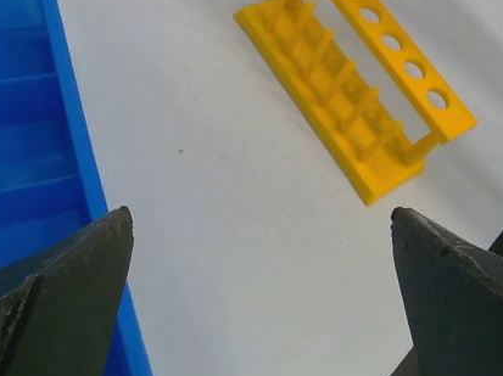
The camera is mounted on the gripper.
right of the claw: the yellow holed plastic tube rack at pixel (372, 147)?
Answer: Yes.
Robot, how far forward along the gripper's pointing direction is the yellow holed plastic tube rack at pixel (372, 147) from your fingertips?
Answer: 0.192m.
